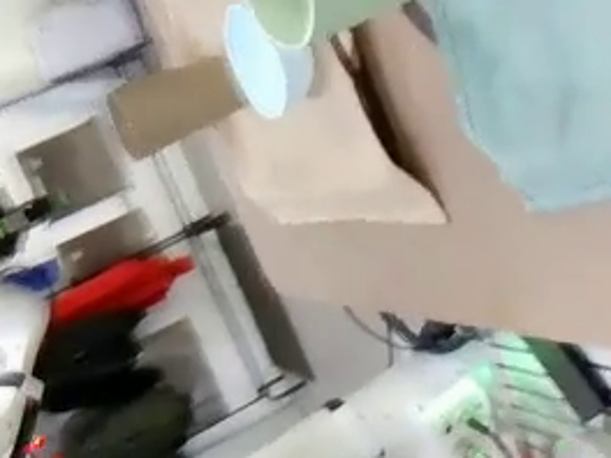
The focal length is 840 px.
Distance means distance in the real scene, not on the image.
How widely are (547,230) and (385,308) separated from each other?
1.110 ft

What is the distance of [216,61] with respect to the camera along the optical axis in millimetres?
923

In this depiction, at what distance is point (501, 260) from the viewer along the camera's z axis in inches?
26.07

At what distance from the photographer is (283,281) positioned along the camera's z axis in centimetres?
117.7

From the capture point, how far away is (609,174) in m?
0.492

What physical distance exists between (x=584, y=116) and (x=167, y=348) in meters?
4.224

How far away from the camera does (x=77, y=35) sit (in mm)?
4212

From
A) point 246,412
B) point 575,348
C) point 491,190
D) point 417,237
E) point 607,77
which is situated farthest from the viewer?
point 246,412

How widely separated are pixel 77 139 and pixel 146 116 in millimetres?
3573

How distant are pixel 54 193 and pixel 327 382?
5.634 ft

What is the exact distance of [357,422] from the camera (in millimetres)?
1042

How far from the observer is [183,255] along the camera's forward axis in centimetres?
450.2

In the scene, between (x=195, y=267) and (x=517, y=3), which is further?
(x=195, y=267)

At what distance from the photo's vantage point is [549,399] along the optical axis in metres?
0.955

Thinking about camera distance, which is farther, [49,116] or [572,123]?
[49,116]

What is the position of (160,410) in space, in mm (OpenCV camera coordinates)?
(-781, 973, 4407)

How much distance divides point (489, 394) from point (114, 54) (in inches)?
143.61

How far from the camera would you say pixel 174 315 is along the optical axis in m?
4.531

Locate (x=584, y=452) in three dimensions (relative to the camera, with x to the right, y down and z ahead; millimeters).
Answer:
(300, 237, 846)

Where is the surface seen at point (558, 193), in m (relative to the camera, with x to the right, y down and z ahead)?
(0.174, -0.026, 0.562)

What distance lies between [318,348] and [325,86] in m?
3.279

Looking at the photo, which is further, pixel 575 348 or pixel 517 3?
pixel 575 348

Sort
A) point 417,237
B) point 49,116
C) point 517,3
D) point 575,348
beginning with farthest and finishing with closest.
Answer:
point 49,116
point 575,348
point 417,237
point 517,3
